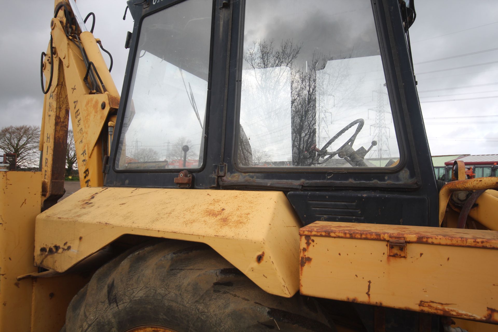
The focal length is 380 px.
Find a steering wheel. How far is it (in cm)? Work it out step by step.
Pixel: (335, 137)
Edges: (315, 163), (364, 120)
Size in pixels = √((364 − 315)² + (163 − 120)²) = 65 px
Real size ≈ 35.7 cm
Distance from the camera = focal length × real size / size in pixels = 380 × 35.7 / 65 = 208.7 cm
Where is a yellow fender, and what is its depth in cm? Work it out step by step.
Pixel: (180, 219)
Edges: (36, 219), (297, 237)
Size in pixels = √((297 − 36)² + (237 − 219)²) = 262 px
Real size ≈ 142.5 cm
Distance from the camera = focal length × real size / size in pixels = 380 × 142.5 / 262 = 206.7 cm
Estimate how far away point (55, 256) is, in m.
2.487
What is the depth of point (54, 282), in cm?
288.3
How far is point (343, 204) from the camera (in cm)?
201.1
